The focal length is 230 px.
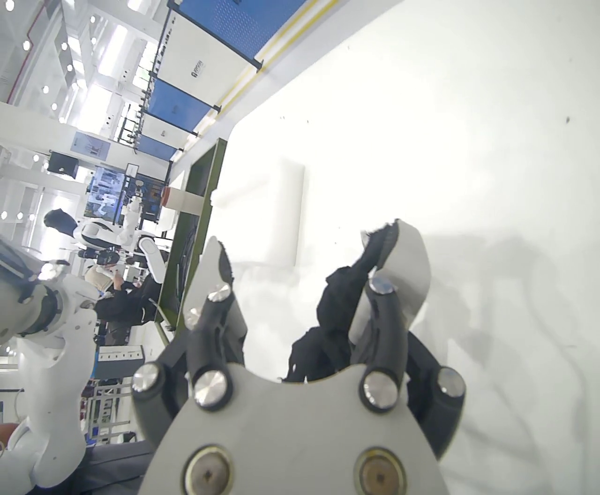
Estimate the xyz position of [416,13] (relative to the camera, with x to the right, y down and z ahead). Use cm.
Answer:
(13.6, -26.1, 23.9)

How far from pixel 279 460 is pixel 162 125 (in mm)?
5672

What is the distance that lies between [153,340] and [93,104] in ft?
18.210

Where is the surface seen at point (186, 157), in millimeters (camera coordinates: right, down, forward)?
(-2485, -1783, 4850)

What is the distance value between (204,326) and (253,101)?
3.181 metres

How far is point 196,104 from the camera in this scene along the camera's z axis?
11.899ft

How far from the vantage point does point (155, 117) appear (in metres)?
4.201

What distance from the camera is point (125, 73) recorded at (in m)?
4.685

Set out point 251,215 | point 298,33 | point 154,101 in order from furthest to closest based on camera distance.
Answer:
point 154,101 → point 298,33 → point 251,215

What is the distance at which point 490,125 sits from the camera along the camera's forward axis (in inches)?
6.67

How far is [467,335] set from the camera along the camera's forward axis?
15.8 centimetres

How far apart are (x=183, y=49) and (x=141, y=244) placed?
2433mm

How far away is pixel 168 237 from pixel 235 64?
2586 mm

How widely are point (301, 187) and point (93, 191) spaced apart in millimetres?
6032

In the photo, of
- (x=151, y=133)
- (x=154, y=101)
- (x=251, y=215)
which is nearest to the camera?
(x=251, y=215)

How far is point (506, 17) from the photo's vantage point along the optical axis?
168 mm

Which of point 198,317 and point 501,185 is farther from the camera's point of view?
point 501,185

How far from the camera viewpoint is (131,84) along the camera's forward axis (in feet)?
15.748

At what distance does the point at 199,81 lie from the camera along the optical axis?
122.66 inches

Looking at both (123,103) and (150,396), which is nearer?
(150,396)

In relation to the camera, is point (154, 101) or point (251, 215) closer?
point (251, 215)

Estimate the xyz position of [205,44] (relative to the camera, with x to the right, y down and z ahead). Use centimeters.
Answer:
(-113.0, -233.2, 255.2)

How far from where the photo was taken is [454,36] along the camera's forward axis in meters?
0.202
